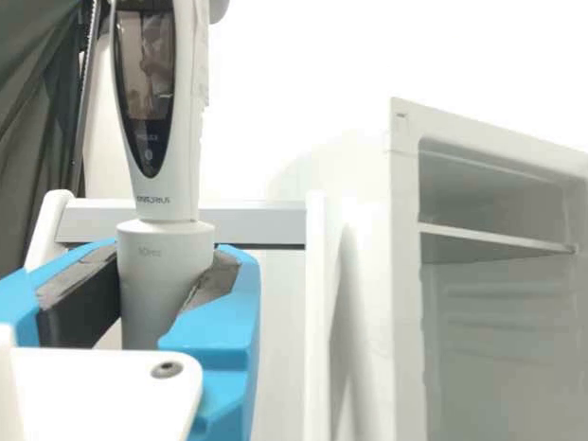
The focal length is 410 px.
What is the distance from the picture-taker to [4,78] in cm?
107.4

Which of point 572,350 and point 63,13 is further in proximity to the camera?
point 63,13

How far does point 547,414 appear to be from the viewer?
0.520 meters

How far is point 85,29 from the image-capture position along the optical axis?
4.043 ft

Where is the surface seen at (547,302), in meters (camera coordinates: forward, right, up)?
(0.537, 0.329, -0.106)

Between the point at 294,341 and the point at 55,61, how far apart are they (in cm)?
112.6

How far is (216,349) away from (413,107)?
0.378m

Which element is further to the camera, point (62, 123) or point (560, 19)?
point (62, 123)

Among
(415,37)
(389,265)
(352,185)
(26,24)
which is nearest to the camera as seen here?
(389,265)

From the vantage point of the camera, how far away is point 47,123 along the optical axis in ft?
3.883

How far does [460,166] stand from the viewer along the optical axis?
47.8cm

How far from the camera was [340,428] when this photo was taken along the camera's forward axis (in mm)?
410

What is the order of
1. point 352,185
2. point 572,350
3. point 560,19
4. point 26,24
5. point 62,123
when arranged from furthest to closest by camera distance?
point 62,123 → point 26,24 → point 560,19 → point 572,350 → point 352,185

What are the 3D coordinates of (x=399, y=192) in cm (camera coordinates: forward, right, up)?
(38.2, 9.8, 2.6)

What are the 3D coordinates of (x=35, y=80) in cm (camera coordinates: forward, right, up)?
(113.2, -69.4, 37.6)

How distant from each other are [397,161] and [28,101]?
116.0 centimetres

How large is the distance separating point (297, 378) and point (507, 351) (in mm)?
306

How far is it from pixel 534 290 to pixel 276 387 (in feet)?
1.212

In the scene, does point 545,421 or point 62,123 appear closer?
point 545,421

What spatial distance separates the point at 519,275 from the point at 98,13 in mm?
1310

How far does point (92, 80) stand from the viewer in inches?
50.10

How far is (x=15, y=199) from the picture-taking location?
1109 mm

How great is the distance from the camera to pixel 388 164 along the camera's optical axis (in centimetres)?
38.5
